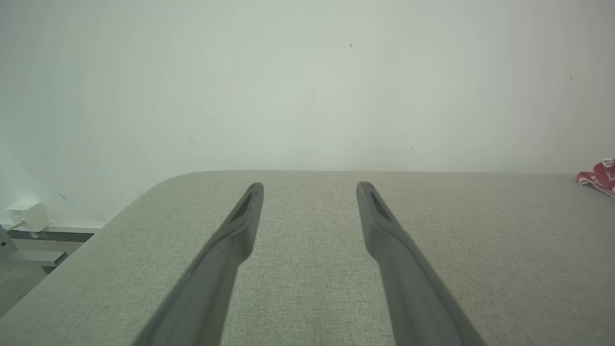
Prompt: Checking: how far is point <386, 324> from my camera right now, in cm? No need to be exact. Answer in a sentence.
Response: The distance from the camera to point <386, 324> is 20 cm.

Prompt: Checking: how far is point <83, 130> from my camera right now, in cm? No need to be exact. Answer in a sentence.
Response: The distance from the camera to point <83, 130> is 62 cm.

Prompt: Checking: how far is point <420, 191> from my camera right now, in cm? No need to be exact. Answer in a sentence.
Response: The distance from the camera to point <420, 191> is 39 cm.

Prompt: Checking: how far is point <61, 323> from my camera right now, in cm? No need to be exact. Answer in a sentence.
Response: The distance from the camera to point <61, 323> is 20 cm.

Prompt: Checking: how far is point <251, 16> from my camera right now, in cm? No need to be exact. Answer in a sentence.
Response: The distance from the camera to point <251, 16> is 51 cm.

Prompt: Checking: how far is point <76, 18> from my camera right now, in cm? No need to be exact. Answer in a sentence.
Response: The distance from the camera to point <76, 18> is 51 cm.

